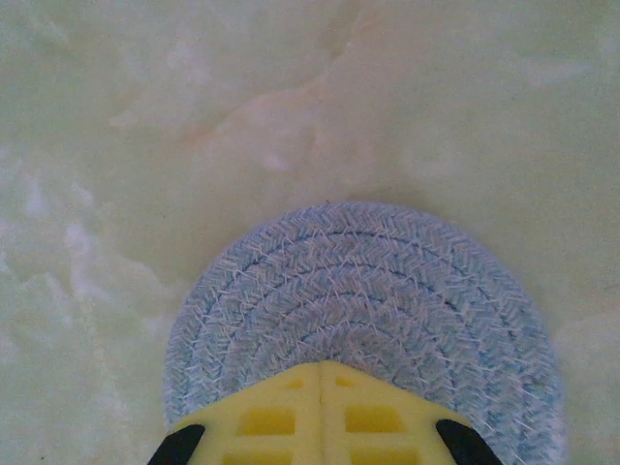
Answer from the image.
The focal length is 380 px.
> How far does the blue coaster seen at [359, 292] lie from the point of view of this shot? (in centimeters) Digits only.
9.7
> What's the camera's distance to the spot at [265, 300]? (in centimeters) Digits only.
10.1
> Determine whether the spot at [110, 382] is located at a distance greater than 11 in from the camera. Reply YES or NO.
NO.
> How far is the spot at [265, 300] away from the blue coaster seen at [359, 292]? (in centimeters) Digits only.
2.5
